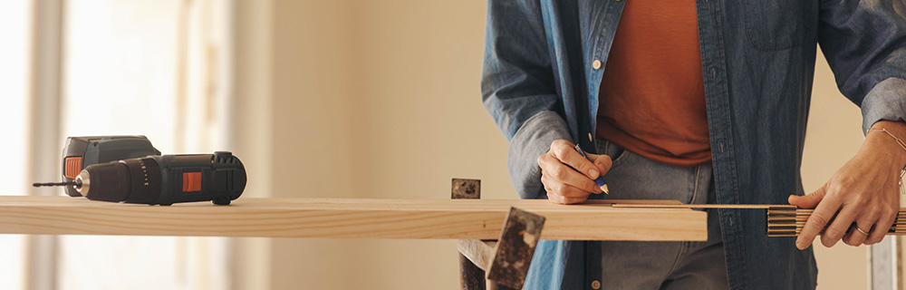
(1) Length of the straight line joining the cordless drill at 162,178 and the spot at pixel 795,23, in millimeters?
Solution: 963
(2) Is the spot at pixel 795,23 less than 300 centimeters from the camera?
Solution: Yes.
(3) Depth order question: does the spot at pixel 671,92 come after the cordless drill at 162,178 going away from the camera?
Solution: Yes.
